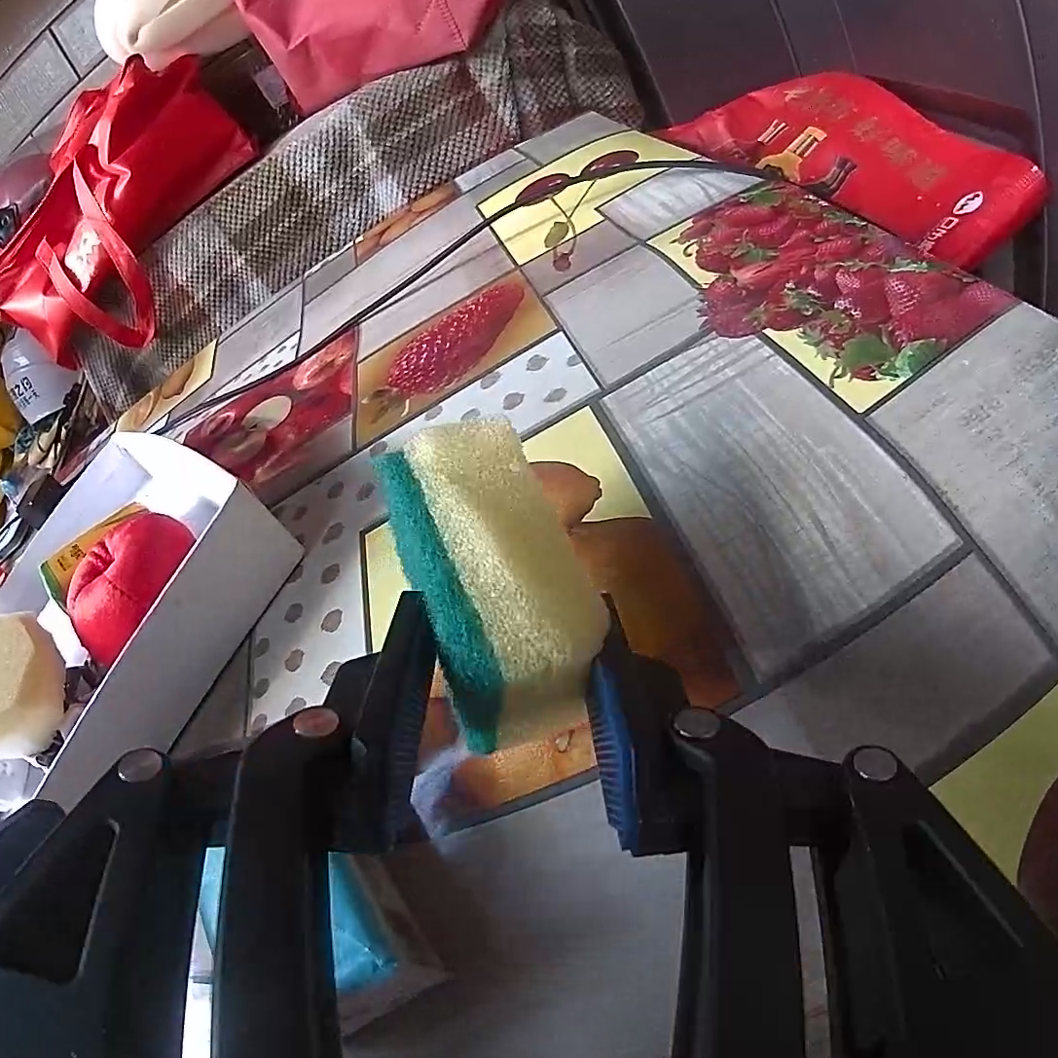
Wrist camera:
Operator: To list the red plush apple at (136, 557) ahead of the sponge at (521, 622) when naming things across the image from one edge to the other, which edge, left or right, do you begin at? Return JSON.
Robot: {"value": "left"}
Operator: Were the wrist camera rolled upside down about its lens axis, would the sponge at (521, 622) show up to the right or left of the red plush apple at (136, 557)? Return JSON.
Robot: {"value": "left"}
Operator: To make the sponge at (521, 622) as far from the camera as the red plush apple at (136, 557), which way would the sponge at (521, 622) need to move, away from the camera or toward the camera? Return JSON.
Robot: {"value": "away from the camera"}
